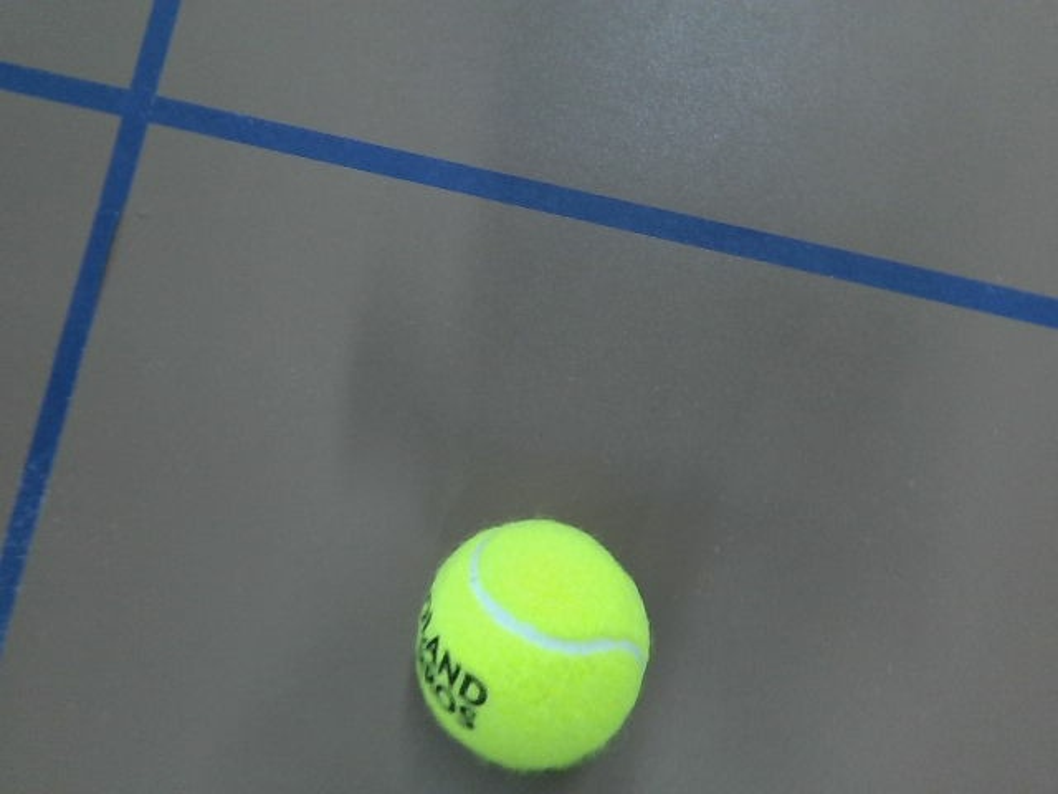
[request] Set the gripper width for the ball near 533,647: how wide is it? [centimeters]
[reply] 6.7
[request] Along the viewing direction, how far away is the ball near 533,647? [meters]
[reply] 0.203
